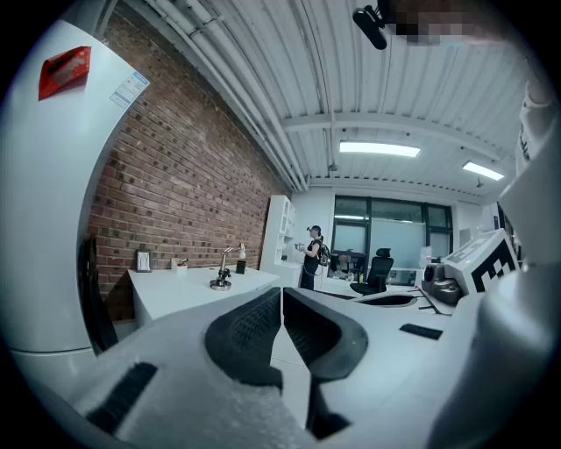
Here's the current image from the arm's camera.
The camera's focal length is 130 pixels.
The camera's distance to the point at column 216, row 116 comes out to 108.8 centimetres.
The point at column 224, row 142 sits 127.2 centimetres from the camera.
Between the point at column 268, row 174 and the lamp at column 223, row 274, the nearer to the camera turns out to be the lamp at column 223, row 274.
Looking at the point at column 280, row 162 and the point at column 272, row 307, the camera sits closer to the point at column 272, row 307.
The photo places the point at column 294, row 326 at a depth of 8.8 centimetres.
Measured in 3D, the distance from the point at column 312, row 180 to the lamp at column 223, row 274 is 320.2 centimetres.
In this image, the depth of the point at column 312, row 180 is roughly 336.7 centimetres.
